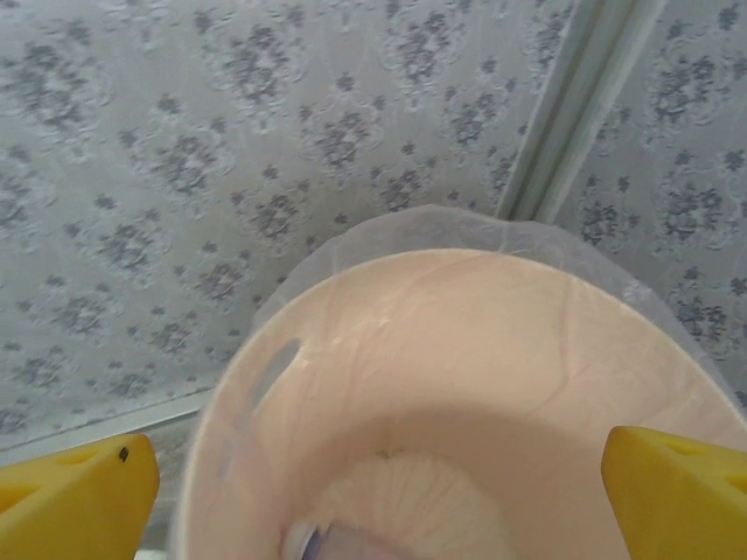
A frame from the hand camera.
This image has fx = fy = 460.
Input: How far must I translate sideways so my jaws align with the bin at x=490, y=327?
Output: 8.2 centimetres to the right
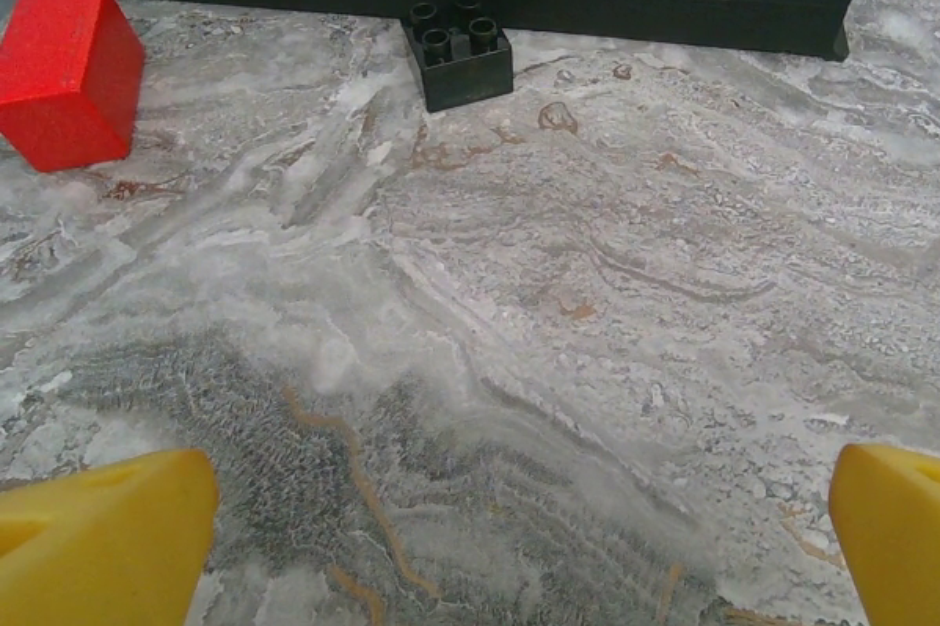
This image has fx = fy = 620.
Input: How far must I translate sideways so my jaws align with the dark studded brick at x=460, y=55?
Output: 2.0 centimetres to the left
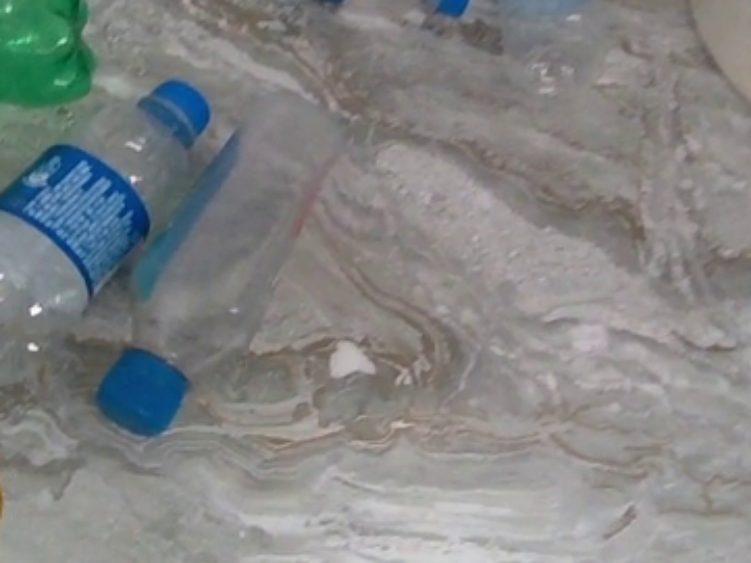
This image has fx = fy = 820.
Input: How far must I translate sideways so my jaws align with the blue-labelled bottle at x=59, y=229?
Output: 13.0 centimetres to the left
